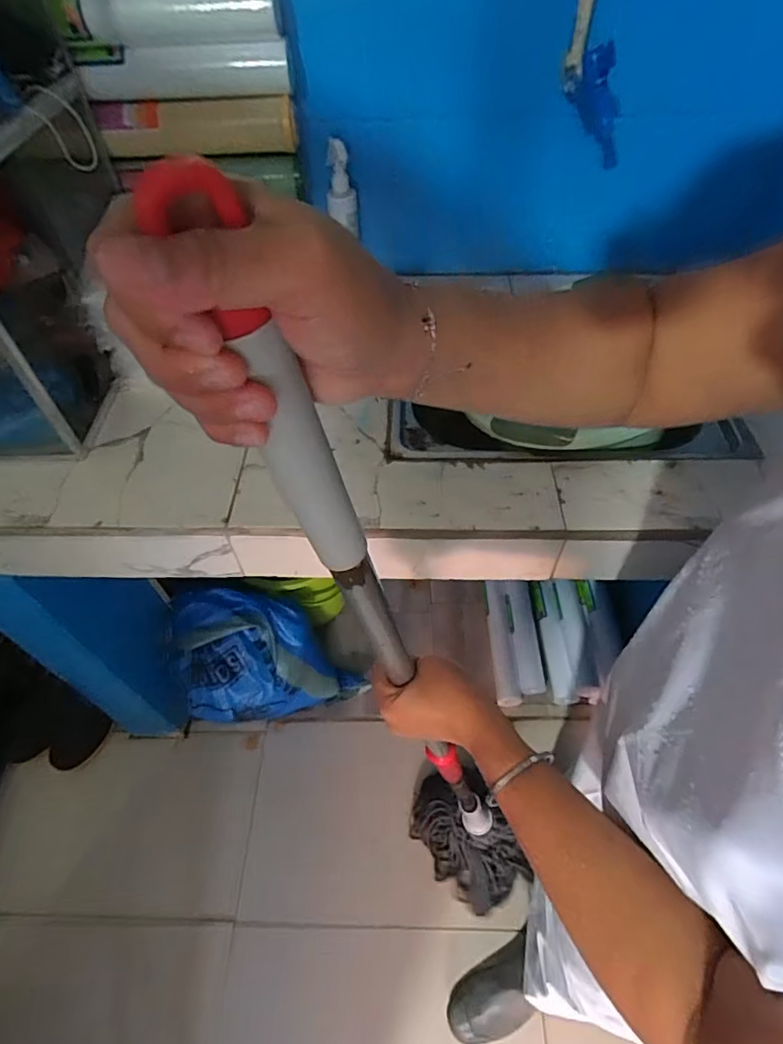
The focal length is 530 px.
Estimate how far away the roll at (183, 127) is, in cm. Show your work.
Endpoints: (99, 131), (295, 123)
Real size ~ 27.6 cm
Size in pixels = sqrt((295 - 99)**2 + (131 - 123)**2) = 196 px
Depth = focal length * real size / size in pixels = 530 * 27.6 / 196 = 74.6 cm
